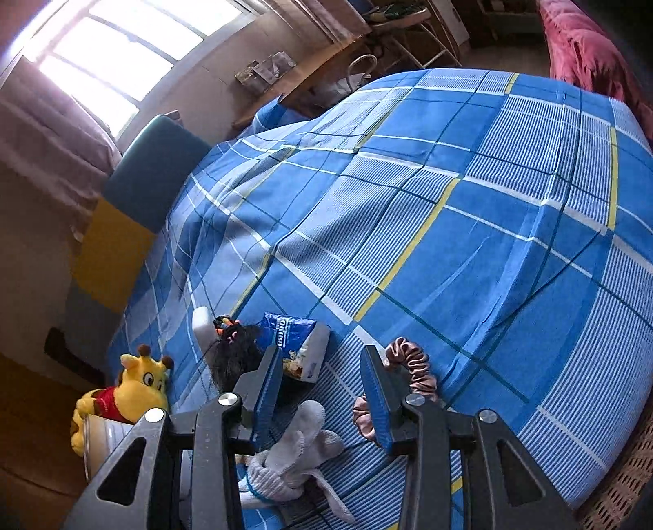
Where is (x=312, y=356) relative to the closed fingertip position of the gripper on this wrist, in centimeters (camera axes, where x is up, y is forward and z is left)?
(-2.2, 7.1, 0.8)

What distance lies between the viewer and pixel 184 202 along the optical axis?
22.35 inches

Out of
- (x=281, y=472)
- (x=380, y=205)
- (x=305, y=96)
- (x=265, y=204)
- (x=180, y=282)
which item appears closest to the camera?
(x=281, y=472)

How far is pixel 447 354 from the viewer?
15.0 cm

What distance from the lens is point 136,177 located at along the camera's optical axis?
2.153 ft

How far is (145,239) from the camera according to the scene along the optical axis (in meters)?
0.739

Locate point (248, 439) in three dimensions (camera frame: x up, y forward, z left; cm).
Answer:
(-4.7, 6.4, 2.2)

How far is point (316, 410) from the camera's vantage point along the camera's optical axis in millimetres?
170

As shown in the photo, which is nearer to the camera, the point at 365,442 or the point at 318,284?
the point at 365,442

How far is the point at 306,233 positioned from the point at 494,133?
24.8 centimetres

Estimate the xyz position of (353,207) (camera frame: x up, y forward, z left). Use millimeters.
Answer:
(84, 261, -35)

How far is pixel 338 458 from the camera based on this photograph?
162 mm

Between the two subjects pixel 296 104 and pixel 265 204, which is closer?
pixel 265 204

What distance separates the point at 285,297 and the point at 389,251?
0.124 metres

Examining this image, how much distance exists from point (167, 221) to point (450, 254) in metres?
0.817

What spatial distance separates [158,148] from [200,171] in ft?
0.764

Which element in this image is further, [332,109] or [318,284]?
[332,109]

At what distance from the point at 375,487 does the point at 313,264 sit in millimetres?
219

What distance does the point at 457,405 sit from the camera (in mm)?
129

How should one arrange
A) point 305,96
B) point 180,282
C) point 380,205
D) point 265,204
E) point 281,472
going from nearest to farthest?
1. point 281,472
2. point 380,205
3. point 265,204
4. point 180,282
5. point 305,96

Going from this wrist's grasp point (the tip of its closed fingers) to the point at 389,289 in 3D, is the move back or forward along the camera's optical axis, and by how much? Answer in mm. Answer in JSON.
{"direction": "forward", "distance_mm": 71}

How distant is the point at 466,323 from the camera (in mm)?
149

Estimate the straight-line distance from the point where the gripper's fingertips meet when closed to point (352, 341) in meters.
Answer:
0.079

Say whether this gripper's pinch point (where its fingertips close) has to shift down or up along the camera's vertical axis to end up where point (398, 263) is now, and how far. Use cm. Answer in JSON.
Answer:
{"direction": "up", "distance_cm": 5.5}

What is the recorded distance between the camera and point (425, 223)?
0.662 feet

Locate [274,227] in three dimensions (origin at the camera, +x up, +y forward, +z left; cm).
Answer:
(8.0, 34.1, 6.5)
